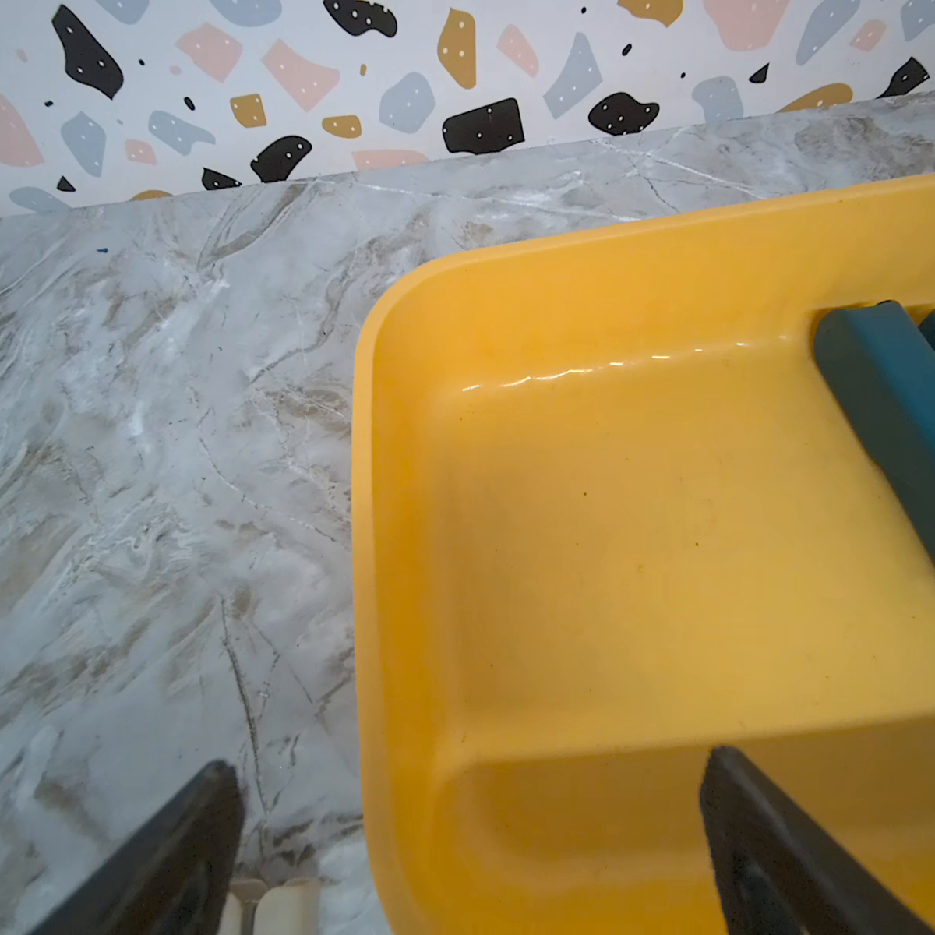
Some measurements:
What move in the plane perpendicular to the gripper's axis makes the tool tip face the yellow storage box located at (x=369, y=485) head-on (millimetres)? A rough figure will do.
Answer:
32 to the left, 6 up
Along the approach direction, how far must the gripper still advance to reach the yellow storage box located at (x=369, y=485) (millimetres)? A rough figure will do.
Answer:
100
